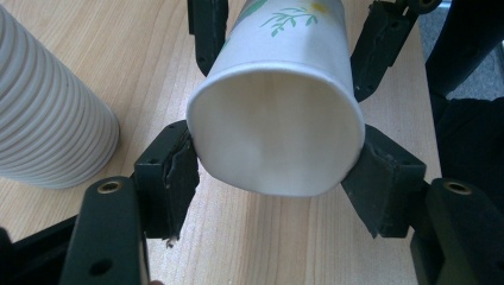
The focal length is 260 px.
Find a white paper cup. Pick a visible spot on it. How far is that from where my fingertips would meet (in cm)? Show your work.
Where the fingertips would meet: at (275, 157), depth ≈ 11.2 cm
White paper cup: at (275, 121), depth ≈ 8.1 cm
Ahead = object depth − fingertip depth = 8.1 − 11.2 = -3.1 cm
Right of the fingertips ≈ -0.3 cm
Down from the fingertips ≈ -1.3 cm
Total distance = √(ahead² + right² + down²) = √((-3.1)² + (-0.3)² + (-1.3)²) = 3.4 cm
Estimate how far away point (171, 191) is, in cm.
7.5
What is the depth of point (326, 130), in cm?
7.9
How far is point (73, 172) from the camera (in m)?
0.16
